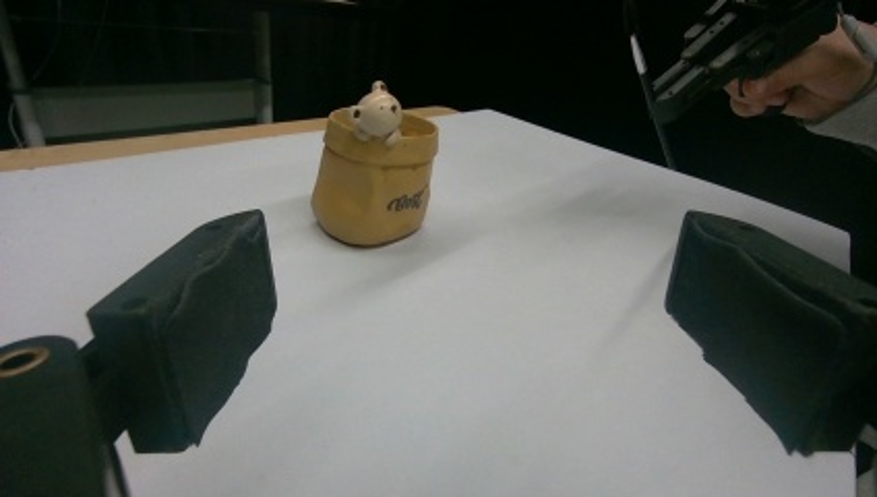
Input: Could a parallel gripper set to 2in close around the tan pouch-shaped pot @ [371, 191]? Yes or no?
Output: No
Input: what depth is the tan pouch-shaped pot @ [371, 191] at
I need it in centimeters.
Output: 29.2cm
